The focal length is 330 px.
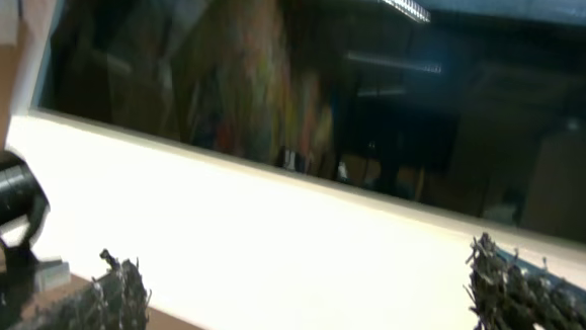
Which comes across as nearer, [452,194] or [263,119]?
[452,194]

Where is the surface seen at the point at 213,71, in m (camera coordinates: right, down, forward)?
(-0.219, -0.257, 0.903)

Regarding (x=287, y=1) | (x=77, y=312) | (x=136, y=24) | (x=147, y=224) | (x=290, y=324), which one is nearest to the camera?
(x=77, y=312)

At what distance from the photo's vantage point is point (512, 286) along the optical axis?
7.6 cm

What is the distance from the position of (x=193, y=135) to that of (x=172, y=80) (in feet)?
0.57

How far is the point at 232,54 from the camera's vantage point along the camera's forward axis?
892 mm

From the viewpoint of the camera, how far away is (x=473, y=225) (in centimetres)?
64.8

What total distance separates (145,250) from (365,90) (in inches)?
25.89

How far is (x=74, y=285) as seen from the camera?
2.555ft

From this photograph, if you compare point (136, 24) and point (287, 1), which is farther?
point (136, 24)

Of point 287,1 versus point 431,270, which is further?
point 287,1

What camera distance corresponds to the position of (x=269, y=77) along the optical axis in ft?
2.82

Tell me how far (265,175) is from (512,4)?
0.66 metres

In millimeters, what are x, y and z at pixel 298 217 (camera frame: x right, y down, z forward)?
(11, 111, 700)

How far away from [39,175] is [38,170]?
0.55 inches

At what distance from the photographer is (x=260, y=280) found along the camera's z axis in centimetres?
71.4

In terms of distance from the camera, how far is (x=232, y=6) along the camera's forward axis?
2.955 ft

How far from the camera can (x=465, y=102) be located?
740mm

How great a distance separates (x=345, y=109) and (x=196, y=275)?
526mm

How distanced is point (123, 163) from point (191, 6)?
18.87 inches

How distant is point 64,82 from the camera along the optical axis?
102.0cm

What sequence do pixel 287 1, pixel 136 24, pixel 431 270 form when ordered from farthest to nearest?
pixel 136 24 → pixel 287 1 → pixel 431 270

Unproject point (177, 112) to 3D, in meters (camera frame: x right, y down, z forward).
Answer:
(-0.323, -0.146, 0.923)
